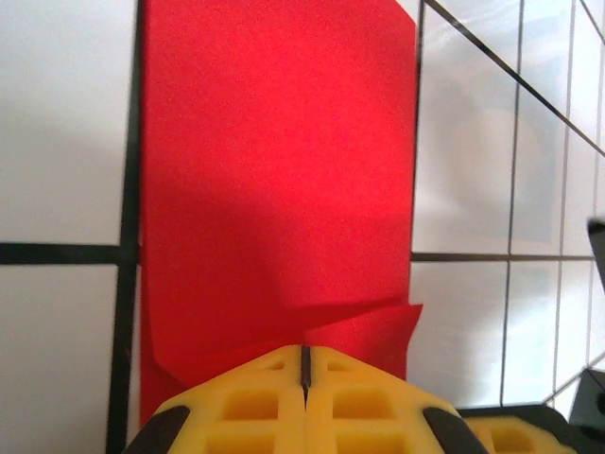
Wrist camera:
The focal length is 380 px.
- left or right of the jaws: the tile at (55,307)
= left
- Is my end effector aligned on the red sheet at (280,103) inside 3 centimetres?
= nope
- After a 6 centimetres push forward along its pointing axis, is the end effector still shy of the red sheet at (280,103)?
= nope
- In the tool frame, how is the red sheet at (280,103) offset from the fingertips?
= left 0.7 centimetres, up 5.8 centimetres, forward 3.4 centimetres
